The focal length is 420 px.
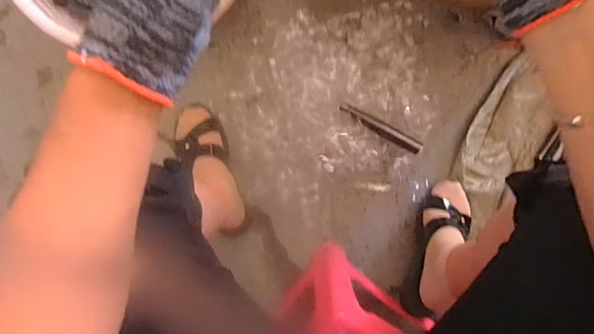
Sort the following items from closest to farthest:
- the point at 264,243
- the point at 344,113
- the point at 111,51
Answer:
the point at 111,51, the point at 344,113, the point at 264,243

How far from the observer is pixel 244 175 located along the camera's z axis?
2.435ft

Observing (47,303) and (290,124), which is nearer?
(47,303)

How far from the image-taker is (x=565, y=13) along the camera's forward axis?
0.207 m

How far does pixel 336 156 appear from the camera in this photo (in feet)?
2.286

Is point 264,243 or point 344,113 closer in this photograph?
point 344,113

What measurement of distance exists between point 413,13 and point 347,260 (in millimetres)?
444

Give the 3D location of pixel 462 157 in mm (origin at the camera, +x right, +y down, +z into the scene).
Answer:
(288, -16, 727)

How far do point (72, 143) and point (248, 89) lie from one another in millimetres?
521

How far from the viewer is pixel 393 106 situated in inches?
27.42

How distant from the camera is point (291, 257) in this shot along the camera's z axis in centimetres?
75.4

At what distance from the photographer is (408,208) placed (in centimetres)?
74.5

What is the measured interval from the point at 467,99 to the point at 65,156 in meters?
0.666

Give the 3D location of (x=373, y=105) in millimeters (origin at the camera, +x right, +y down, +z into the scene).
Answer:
(123, -100, 674)

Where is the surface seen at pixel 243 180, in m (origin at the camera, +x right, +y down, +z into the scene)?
(-0.096, 0.024, 0.746)

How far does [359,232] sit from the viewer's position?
29.42 inches

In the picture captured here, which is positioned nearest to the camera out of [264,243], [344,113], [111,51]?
[111,51]

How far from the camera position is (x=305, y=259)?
0.751 metres

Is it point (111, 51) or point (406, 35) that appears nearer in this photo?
point (111, 51)

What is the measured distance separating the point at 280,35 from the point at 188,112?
0.664ft

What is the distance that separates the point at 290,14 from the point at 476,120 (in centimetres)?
37.9

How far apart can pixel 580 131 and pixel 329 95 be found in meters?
0.453

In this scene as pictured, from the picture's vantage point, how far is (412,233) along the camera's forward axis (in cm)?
75.0
